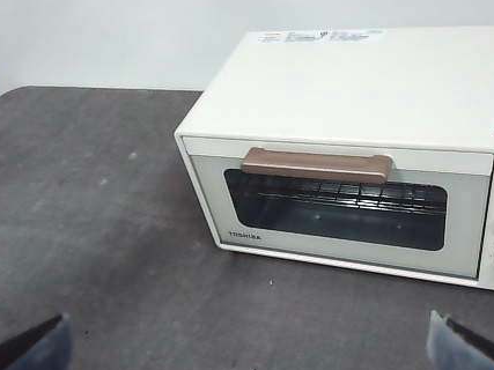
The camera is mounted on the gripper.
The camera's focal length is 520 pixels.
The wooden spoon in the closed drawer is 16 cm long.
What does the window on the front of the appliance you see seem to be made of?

It seems to be made of glass.

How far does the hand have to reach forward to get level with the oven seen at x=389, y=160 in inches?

approximately 13 in

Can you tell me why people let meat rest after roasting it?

Resting helps the meat hold on to its juices when it is cut.

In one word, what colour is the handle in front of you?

Brown

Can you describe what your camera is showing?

A Toshiba toaster oven sits on a dark grey surface in front of a pale wall, with the blurry tips of a gripper at the bottom corners.

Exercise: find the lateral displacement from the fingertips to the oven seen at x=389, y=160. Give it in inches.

right by 4 in

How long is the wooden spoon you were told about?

16 cm long

